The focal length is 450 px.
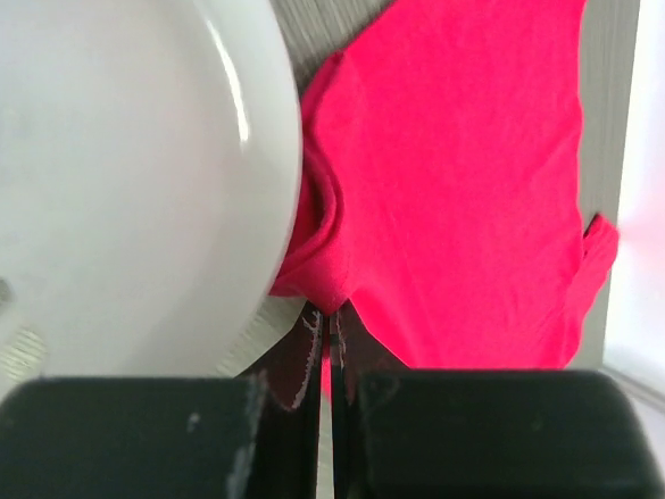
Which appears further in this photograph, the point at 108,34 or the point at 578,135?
the point at 578,135

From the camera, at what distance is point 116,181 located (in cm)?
14.9

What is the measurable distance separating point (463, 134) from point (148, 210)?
0.19 meters

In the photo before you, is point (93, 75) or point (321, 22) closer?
point (93, 75)

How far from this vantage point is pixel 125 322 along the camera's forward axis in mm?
166

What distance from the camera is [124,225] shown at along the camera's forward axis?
155mm

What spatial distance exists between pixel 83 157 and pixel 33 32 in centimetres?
3.6

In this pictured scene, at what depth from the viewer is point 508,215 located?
1.098 feet

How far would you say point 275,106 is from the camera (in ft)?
0.55

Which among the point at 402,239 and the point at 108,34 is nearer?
the point at 108,34

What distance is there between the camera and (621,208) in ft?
1.81

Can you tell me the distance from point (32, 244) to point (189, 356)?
0.07 m

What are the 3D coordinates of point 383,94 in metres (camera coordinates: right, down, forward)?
(0.025, -0.075, 0.215)

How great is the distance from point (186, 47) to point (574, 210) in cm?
38.1

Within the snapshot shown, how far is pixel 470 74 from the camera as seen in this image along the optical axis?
0.819ft

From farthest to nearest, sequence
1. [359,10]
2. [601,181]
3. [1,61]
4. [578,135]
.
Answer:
[601,181] → [578,135] → [359,10] → [1,61]

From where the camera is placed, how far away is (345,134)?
0.654 ft

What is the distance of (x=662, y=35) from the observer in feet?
1.24

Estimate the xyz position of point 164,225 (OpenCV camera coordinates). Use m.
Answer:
(-0.061, -0.009, 0.164)

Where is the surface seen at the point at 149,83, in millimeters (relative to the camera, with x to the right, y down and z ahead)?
(-59, -54, 145)

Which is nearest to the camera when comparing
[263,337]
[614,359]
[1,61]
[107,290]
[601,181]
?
[1,61]

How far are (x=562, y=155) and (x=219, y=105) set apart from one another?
0.30m
